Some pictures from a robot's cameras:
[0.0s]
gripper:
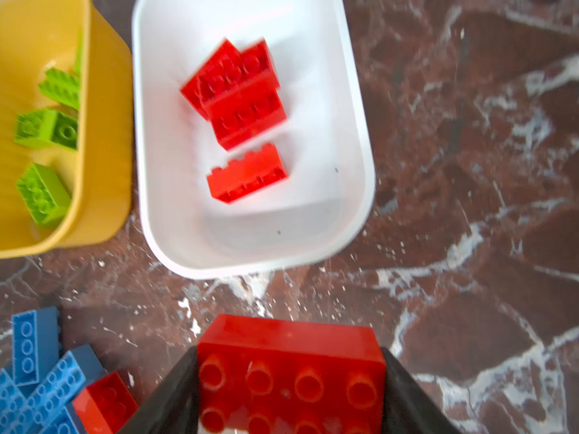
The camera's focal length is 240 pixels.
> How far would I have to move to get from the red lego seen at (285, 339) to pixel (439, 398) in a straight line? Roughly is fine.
7 in.
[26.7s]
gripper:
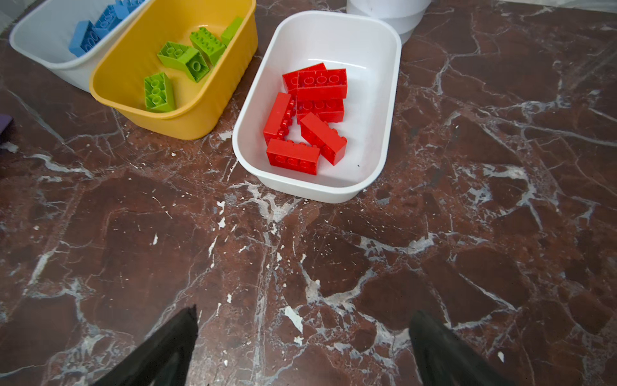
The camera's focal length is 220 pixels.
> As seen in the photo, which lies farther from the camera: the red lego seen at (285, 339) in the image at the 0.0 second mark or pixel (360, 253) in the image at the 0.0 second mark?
Pixel (360, 253) in the image at the 0.0 second mark.
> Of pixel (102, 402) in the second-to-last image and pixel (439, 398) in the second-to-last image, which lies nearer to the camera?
Pixel (439, 398) in the second-to-last image.
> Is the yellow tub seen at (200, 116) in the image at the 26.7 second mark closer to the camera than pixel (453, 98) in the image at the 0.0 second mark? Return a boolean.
False
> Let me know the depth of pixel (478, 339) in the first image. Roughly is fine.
7 in.
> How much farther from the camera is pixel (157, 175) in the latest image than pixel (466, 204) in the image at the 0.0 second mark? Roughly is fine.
4 in.
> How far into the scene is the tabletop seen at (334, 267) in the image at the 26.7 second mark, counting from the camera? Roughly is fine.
10 in.
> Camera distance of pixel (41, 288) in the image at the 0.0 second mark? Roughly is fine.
11 in.
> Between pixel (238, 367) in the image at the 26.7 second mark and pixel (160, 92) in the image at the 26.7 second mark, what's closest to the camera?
Pixel (238, 367) in the image at the 26.7 second mark.
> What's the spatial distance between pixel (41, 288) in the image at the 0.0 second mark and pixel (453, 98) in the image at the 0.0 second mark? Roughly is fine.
18 in.
